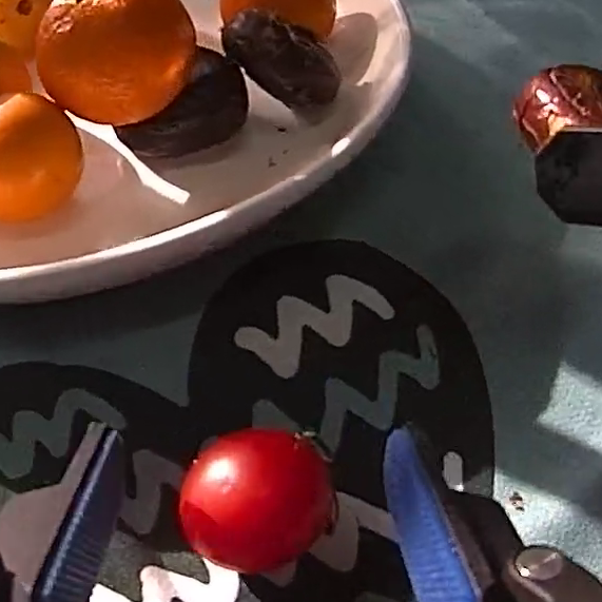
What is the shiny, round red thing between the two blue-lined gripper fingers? A tomato.
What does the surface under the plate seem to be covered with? It seems to be covered with a fabric tablecloth.
I'm curious how wide the red tomato at column 258, row 501 is. Give it in centimetres. approx. 3.0 cm
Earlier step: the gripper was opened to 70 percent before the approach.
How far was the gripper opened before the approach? 70 percent.
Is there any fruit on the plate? Yes, there is.
